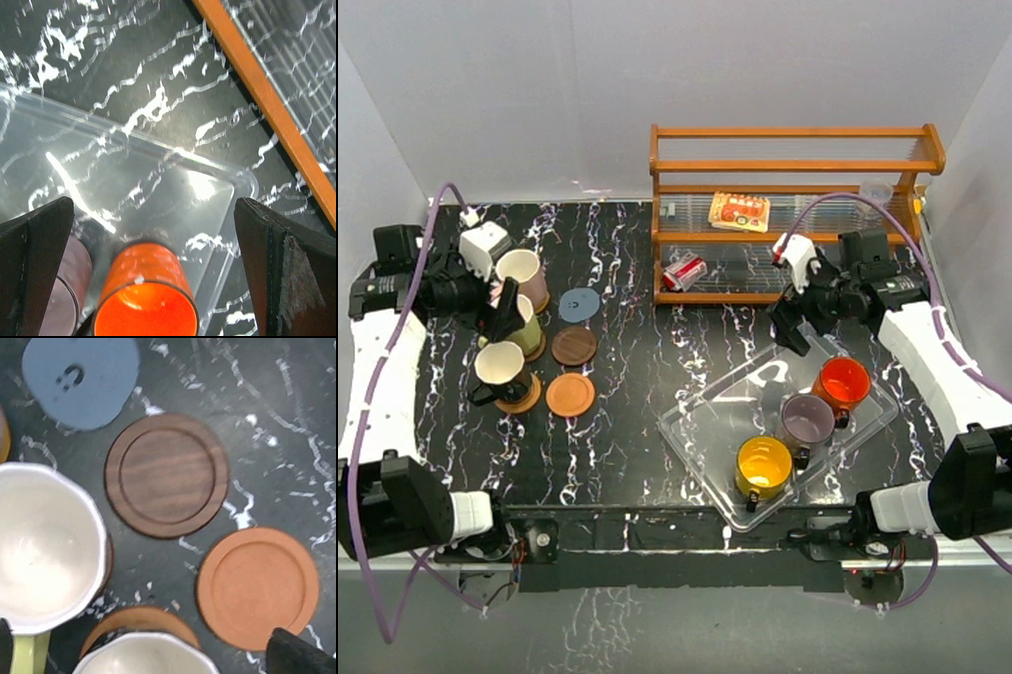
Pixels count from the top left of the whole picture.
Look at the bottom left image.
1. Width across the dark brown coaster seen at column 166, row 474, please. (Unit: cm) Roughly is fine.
9 cm
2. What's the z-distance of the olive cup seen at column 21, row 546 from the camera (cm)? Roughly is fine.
33 cm
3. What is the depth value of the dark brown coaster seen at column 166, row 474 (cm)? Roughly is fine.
35 cm
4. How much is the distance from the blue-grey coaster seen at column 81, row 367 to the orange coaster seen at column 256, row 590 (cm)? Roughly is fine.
20 cm
